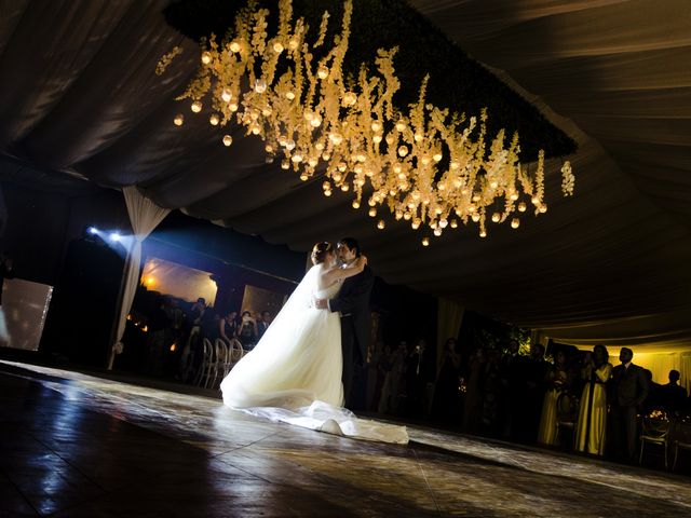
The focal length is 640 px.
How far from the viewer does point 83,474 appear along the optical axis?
139 centimetres

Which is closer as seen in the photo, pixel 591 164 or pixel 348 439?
pixel 348 439

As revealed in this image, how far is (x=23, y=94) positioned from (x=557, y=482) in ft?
21.1

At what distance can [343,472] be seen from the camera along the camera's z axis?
2205 millimetres

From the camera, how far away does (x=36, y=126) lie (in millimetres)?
7750

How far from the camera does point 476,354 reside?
1055cm

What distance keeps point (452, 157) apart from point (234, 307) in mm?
7175

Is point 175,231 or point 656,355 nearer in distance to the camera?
point 175,231

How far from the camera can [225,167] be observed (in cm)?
823

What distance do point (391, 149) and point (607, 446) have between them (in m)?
5.01

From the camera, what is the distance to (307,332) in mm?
5059

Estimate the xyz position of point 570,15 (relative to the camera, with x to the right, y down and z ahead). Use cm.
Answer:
(147, -159, 415)

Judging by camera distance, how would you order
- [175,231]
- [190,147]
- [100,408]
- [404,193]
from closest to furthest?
[100,408] → [190,147] → [404,193] → [175,231]

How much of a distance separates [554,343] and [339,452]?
15.9 m

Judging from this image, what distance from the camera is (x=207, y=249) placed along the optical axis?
11.9m

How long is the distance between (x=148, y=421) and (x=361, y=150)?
4816 millimetres

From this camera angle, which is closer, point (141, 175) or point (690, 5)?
point (690, 5)

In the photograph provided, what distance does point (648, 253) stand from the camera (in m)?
9.99

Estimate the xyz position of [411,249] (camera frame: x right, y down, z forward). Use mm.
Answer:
(1158, -160, 11109)

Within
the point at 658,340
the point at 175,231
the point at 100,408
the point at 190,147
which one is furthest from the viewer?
the point at 658,340

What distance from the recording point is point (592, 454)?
7621 mm

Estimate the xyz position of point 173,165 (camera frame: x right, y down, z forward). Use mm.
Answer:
(-2293, -1244, 8484)

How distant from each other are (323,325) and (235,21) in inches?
103
